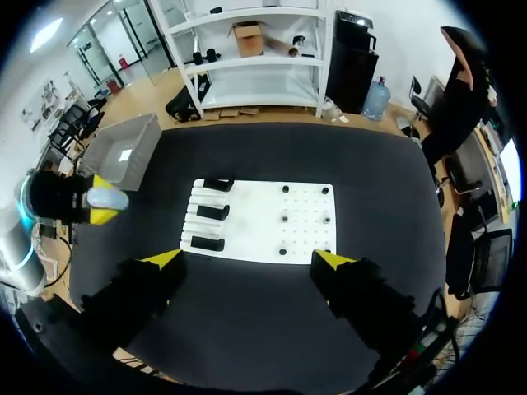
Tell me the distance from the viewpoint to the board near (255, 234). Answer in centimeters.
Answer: Estimated at 31.1 cm.
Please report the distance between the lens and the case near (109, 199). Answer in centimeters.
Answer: It's about 14.1 cm away.
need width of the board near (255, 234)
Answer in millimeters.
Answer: I'd say 158 mm.
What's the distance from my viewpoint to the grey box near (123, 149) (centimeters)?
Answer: Looks like 49.1 cm.
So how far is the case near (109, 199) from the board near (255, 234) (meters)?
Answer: I get 0.244 m.
